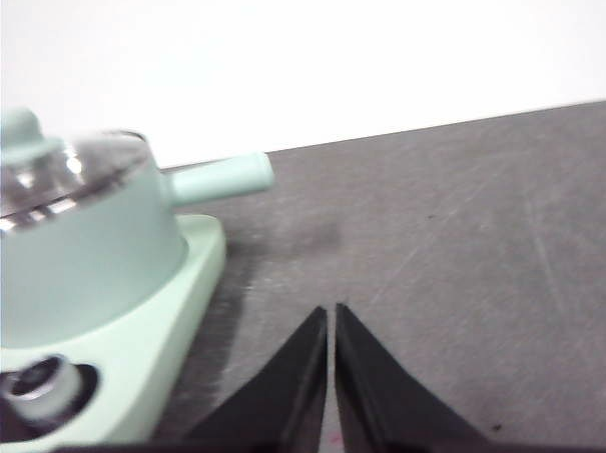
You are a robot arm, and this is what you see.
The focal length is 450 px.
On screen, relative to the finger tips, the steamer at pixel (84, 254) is higher.
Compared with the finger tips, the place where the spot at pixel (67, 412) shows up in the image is lower.
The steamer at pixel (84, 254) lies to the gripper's left.
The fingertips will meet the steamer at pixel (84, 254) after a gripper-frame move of 15.2 cm to the left, 5.4 cm down and 15.0 cm forward.
